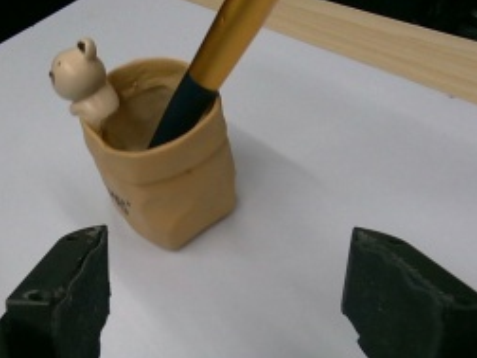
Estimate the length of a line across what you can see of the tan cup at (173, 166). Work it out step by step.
Physical size ≈ 9.9 cm
Endpoints: (128, 65), (202, 229)
Size in the image = sqrt((202 - 128)^2 + (229 - 65)^2) = 180 px
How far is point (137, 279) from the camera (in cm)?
23.3
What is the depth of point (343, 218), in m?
0.23
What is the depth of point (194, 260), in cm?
23.1
